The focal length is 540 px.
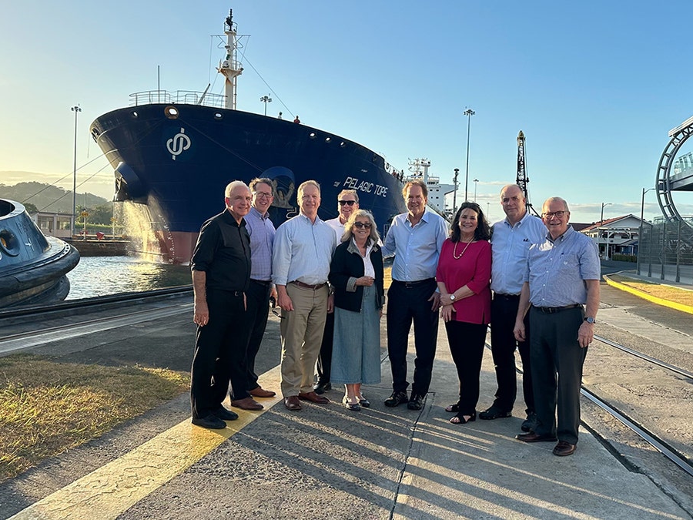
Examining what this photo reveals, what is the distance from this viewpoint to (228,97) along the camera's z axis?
28013 mm

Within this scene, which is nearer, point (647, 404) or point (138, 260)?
point (647, 404)

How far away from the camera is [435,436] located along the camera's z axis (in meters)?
3.61

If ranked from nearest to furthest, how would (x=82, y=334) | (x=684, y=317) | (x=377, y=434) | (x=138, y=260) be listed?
(x=377, y=434)
(x=82, y=334)
(x=684, y=317)
(x=138, y=260)

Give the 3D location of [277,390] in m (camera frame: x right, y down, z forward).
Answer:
(-0.59, 1.13, 4.72)

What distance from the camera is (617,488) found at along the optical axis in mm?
2818

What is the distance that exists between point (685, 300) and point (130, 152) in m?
21.5

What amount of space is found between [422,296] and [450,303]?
0.31 metres

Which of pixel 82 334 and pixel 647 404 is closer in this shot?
pixel 647 404

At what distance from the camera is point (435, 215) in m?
4.16

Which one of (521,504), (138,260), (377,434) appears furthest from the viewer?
(138,260)

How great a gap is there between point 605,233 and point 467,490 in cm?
7457

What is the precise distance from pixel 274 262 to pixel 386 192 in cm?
2712

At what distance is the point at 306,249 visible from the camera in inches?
165

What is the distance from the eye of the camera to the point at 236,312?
387 centimetres

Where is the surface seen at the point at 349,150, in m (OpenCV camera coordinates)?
(0.17, -5.00, 24.86)

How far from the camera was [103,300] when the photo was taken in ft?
34.6

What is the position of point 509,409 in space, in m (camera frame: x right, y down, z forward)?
(1.23, 1.13, 4.07)

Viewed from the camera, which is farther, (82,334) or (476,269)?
(82,334)

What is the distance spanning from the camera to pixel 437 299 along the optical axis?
412 centimetres

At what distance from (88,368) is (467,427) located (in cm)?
333

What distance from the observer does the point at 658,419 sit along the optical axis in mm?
4039

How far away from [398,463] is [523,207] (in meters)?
2.09
